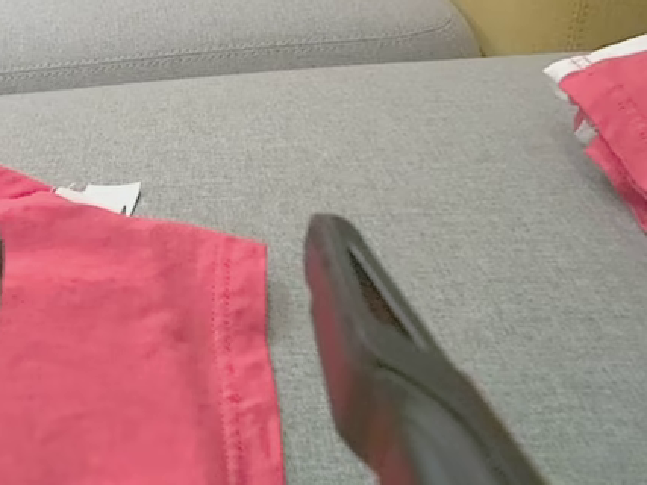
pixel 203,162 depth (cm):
33.8
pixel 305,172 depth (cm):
33.3
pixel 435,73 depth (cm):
45.6
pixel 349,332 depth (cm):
9.1
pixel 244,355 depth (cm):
23.3
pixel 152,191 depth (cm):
31.4
